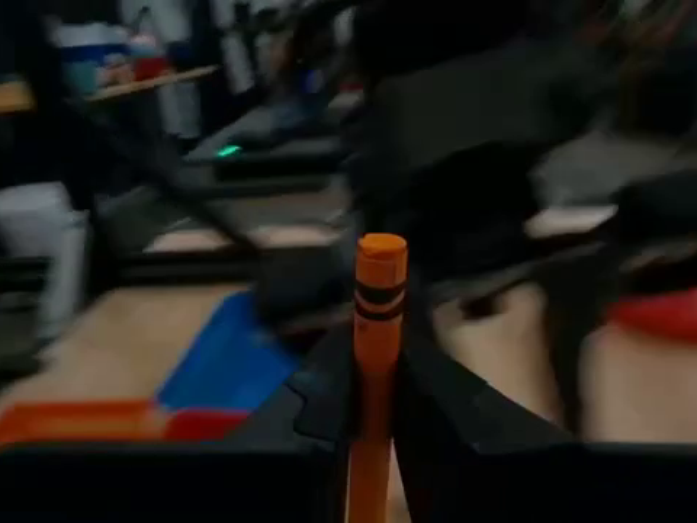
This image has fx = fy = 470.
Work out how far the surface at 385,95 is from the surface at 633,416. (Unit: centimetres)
They're about 33 cm apart.
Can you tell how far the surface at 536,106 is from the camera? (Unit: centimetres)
Depth: 14 cm.
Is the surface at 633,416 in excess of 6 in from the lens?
yes
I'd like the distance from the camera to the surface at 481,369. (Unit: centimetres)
Depth: 41 cm.
